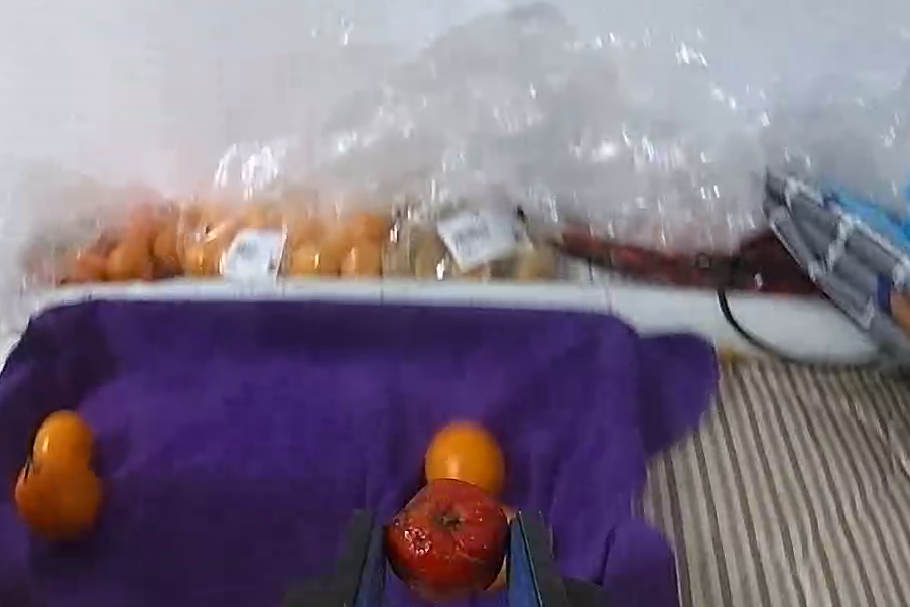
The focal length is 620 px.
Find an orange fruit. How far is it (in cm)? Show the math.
Position in the image: (464, 449)
Edges: (427, 447), (504, 463)
Size in pixels = sqrt((504 - 427)**2 + (463 - 447)**2) = 79 px
True size ~ 3.1 cm
Depth = focal length * true size / size in pixels = 620 * 3.1 / 79 = 24.3 cm
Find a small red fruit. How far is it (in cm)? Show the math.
Position in the image: (446, 539)
Edges: (410, 586), (491, 498)
Size in pixels = sqrt((491 - 410)**2 + (586 - 498)**2) = 120 px
True size ~ 2.3 cm
Depth = focal length * true size / size in pixels = 620 * 2.3 / 120 = 11.9 cm
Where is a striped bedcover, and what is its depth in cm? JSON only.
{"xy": [845, 543], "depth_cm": 21.6}
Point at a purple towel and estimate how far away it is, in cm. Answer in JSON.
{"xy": [245, 426], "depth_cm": 30.2}
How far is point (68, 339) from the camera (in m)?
0.332
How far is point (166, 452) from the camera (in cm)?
29.2
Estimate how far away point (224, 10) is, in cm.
40.6
